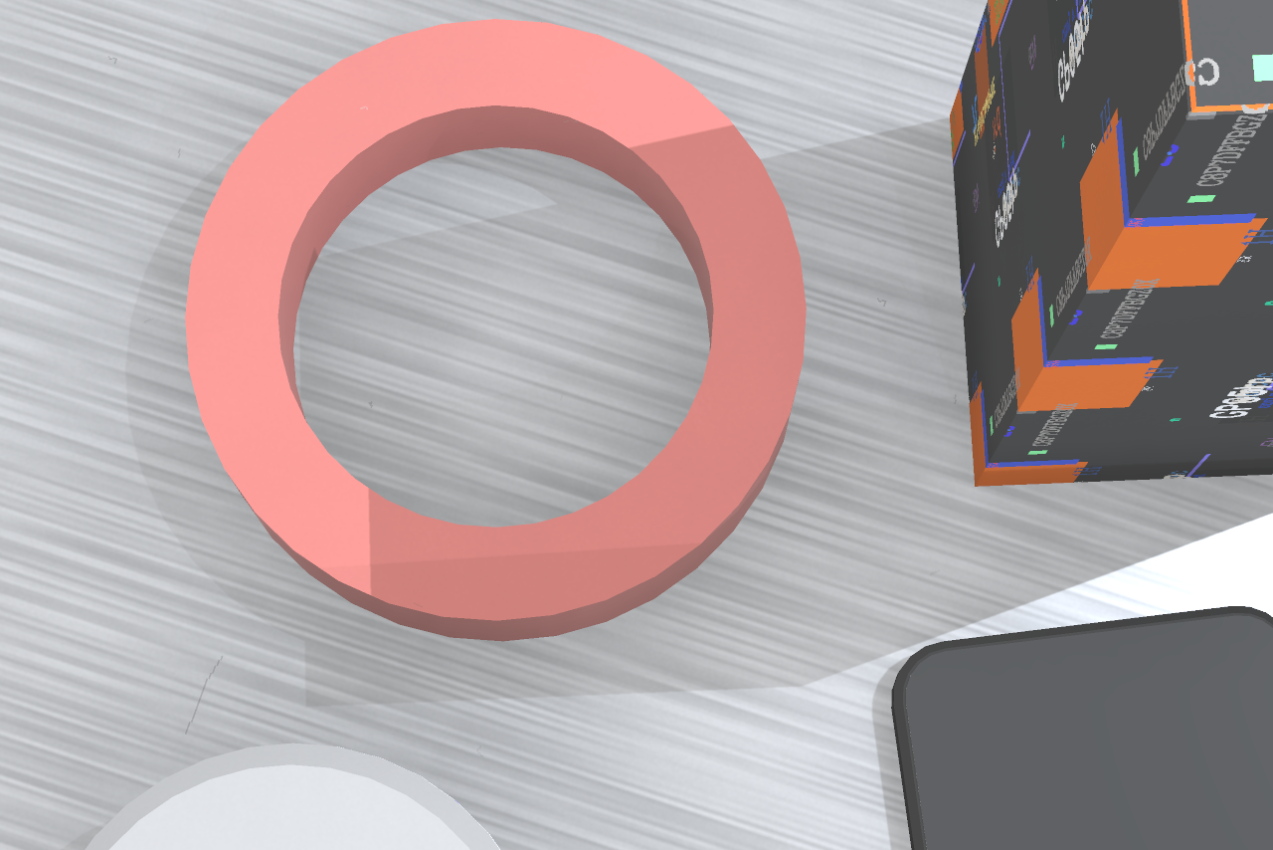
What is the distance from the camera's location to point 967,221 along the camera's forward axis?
52.6cm

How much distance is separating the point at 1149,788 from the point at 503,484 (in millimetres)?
126

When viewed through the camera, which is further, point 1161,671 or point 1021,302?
point 1161,671

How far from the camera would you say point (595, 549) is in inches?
19.85

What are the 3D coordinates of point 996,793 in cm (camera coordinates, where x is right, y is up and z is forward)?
(6.2, -6.4, 51.1)

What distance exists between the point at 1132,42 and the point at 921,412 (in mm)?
181

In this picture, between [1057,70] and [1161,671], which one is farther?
[1161,671]

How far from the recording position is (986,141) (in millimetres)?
497

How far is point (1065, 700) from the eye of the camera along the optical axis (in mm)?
515

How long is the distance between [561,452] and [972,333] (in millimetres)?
77

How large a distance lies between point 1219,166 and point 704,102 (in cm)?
18.6

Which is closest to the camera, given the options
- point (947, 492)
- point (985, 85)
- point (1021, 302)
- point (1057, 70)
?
point (1057, 70)

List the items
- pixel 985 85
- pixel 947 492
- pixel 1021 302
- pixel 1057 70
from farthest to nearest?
pixel 947 492 → pixel 985 85 → pixel 1021 302 → pixel 1057 70

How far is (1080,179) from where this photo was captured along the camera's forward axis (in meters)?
0.402

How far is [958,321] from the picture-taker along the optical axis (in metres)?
0.538

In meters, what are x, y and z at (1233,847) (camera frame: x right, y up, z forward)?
(0.103, -0.073, 0.509)

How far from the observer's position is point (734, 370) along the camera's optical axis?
0.511 meters

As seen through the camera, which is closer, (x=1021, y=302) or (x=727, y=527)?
(x=1021, y=302)

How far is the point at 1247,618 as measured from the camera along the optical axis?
0.518m

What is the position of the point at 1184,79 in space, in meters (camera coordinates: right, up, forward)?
(0.061, 0.039, 0.328)

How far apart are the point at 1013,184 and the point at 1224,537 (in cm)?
9.8

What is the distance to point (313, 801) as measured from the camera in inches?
19.05

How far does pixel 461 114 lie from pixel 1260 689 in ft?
0.569
